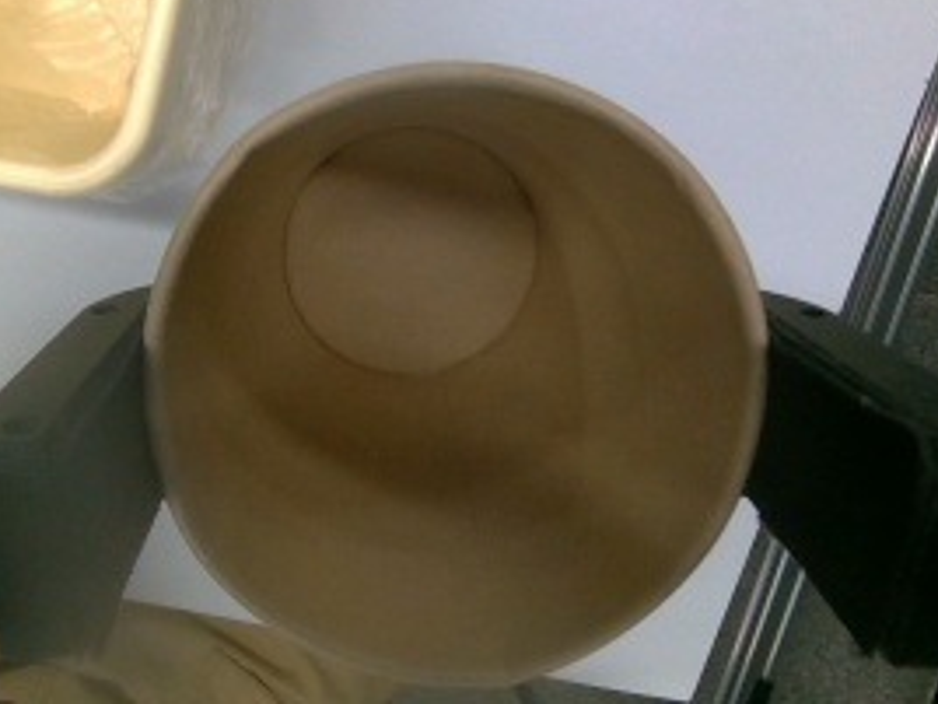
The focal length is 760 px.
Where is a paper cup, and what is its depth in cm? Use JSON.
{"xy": [460, 373], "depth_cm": 17.8}
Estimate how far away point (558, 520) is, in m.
0.115
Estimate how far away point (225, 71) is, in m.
0.352
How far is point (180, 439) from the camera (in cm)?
8.9
